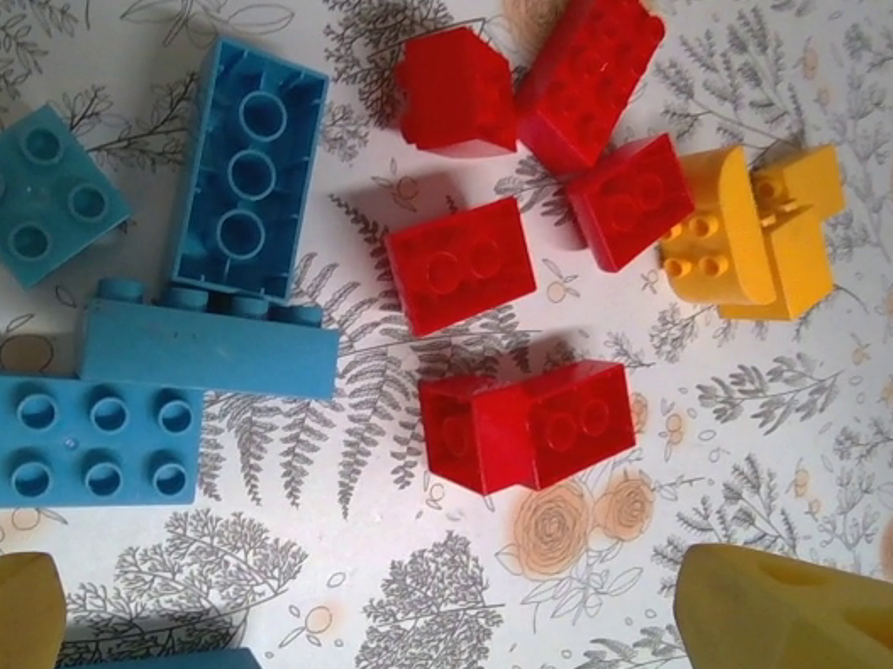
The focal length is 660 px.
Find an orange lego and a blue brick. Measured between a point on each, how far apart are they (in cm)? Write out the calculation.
Orange lego: at (714, 251), depth ≈ 25.1 cm
Blue brick: at (29, 190), depth ≈ 15.3 cm
Difference in the image plane ≈ 21.3 cm
Depth difference = 25.1 − 15.3 = 9.8 cm
Total distance = √(difference in the image plane² + depth difference²) = √(21.3² + 9.8²) = 23.4 cm
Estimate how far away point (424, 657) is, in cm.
23.3
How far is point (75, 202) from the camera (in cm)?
15.8
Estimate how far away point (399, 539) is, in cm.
22.5
